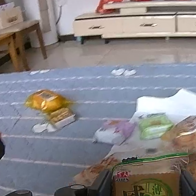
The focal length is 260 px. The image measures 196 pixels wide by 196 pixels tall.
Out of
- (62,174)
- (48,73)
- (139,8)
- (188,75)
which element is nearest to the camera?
(62,174)

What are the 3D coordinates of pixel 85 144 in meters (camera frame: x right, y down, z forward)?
(-0.022, 0.074, 0.416)

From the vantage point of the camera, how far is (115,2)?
2752mm

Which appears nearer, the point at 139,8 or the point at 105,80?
the point at 105,80

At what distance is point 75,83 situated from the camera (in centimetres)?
64.6

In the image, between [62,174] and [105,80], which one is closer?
[62,174]

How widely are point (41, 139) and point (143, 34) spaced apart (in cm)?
239.8

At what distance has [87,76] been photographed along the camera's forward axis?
2.227ft

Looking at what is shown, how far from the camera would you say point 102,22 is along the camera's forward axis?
2766mm

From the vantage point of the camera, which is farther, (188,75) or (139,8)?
(139,8)

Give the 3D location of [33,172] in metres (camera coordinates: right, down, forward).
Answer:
(-0.101, 0.109, 0.375)

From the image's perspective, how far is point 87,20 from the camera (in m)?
2.82

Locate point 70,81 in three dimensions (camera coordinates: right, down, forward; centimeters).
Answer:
(-7.0, -4.1, 66.3)

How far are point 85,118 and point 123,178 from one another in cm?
37.5

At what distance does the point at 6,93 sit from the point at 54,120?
0.27m

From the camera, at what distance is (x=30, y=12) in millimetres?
2858

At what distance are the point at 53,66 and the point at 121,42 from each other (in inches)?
34.37

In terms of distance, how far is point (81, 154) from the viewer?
1.288 ft

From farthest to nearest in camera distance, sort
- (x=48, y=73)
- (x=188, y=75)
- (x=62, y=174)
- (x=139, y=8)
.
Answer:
(x=139, y=8) → (x=48, y=73) → (x=188, y=75) → (x=62, y=174)

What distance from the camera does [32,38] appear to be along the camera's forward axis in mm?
2882

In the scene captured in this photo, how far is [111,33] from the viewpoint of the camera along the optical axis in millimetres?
2782

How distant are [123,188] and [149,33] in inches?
105.04

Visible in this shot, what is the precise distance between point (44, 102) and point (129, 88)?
0.19 metres
